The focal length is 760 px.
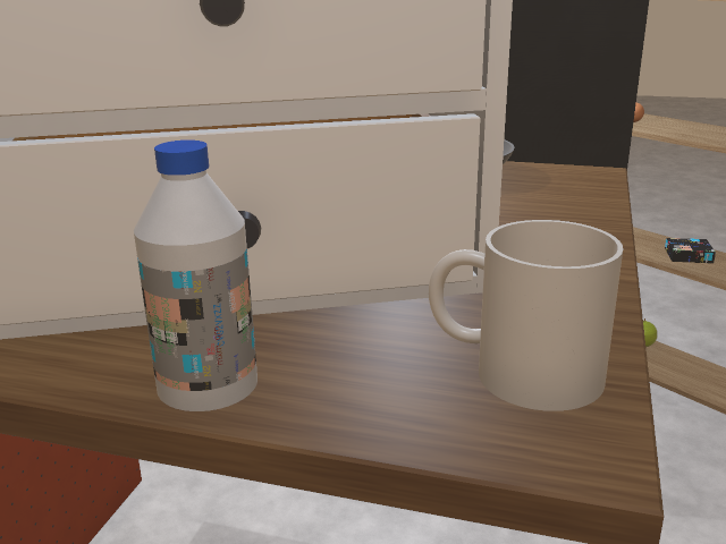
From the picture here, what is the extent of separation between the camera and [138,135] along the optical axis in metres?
0.515

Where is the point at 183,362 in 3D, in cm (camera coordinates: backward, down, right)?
(-45.6, 5.5, -10.9)

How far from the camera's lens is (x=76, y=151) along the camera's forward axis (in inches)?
19.91

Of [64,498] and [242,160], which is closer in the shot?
[242,160]

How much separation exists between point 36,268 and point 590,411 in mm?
386

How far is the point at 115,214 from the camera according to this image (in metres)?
0.528

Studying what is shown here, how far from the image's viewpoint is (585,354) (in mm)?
453

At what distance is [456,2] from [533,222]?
159 mm

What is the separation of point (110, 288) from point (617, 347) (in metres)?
0.366

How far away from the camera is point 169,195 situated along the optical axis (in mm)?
430

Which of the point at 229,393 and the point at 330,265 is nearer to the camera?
the point at 229,393

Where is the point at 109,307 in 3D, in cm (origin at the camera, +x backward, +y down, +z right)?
(-55.4, 2.6, -18.7)

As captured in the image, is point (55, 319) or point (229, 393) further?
point (55, 319)

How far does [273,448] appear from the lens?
43.8 centimetres

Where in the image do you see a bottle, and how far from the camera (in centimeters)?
[195, 285], 43.6 centimeters

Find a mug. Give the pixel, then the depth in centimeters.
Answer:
(540, 311), 44.1 centimeters

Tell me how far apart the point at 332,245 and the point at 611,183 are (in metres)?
0.460

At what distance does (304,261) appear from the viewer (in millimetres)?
569

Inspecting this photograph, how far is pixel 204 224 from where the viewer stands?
0.430m
